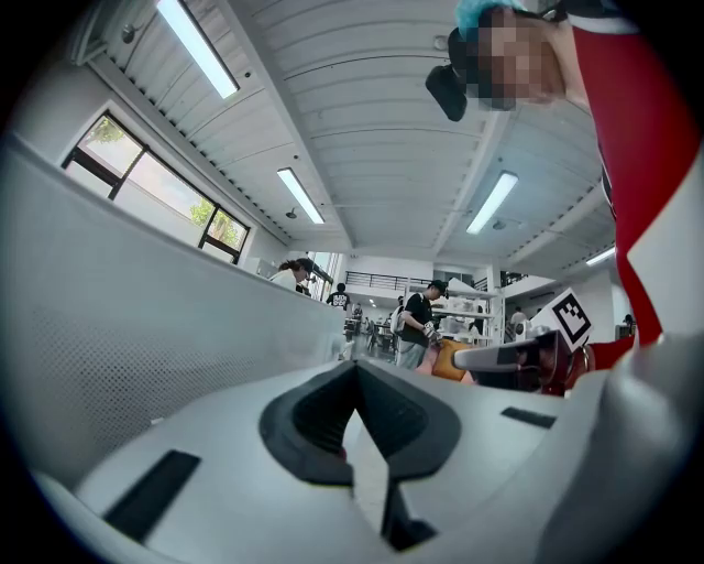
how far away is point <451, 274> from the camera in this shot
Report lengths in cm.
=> 468.1 cm
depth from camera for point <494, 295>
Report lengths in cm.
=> 283.2 cm
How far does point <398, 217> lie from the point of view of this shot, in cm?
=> 287.1 cm
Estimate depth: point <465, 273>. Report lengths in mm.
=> 4730 mm
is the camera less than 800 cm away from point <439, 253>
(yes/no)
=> yes
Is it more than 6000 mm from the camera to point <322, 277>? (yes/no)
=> no
